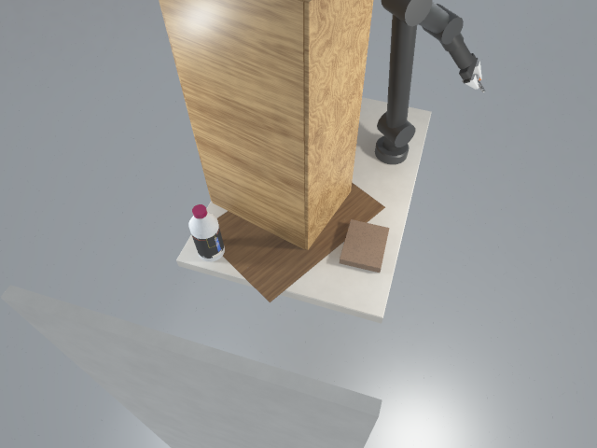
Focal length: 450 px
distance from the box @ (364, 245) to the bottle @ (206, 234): 36.9 cm
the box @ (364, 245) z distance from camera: 108.5 cm
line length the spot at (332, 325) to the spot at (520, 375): 76.6 cm
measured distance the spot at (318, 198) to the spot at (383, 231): 20.9 cm
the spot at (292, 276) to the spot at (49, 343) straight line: 131.9 cm
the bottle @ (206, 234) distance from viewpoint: 100.4 cm
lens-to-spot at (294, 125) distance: 80.8 cm
